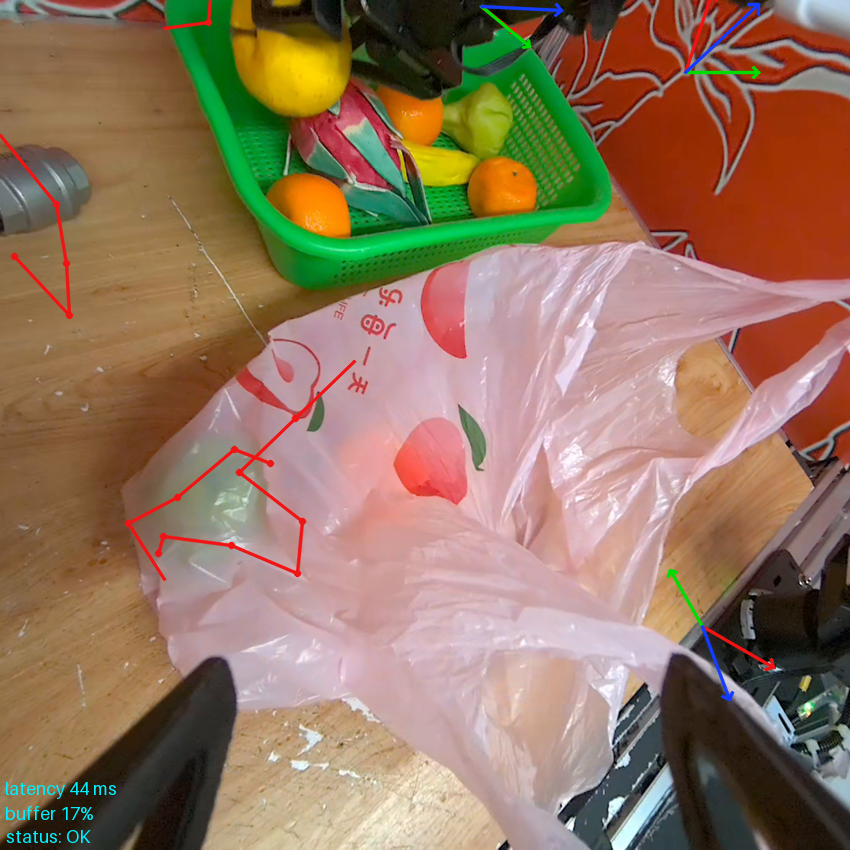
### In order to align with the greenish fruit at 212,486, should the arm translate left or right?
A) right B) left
B

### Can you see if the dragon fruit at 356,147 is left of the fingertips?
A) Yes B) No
A

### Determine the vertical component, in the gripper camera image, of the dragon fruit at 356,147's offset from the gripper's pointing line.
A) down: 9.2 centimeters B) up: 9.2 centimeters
B

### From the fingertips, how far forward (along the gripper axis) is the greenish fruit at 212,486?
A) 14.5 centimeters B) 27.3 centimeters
A

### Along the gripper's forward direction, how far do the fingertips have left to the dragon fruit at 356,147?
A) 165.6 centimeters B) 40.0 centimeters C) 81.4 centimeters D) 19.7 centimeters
B

